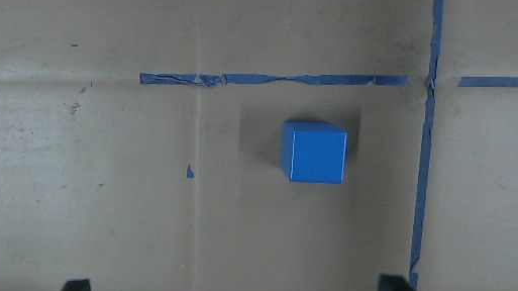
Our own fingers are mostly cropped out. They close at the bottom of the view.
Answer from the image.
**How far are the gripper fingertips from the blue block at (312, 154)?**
Approximately 28 centimetres.

